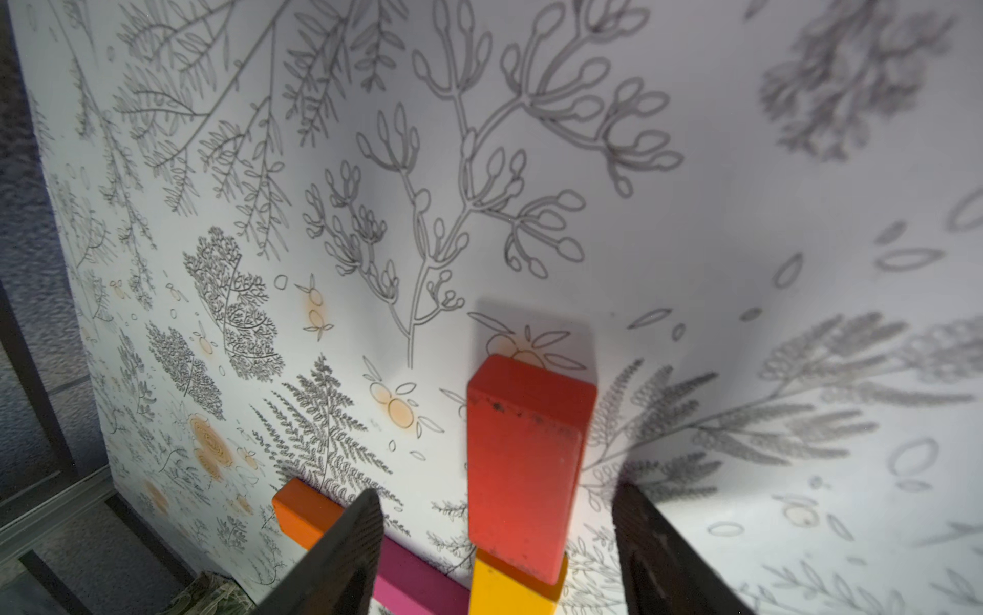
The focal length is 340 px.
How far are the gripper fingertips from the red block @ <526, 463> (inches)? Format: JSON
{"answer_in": 0.8}
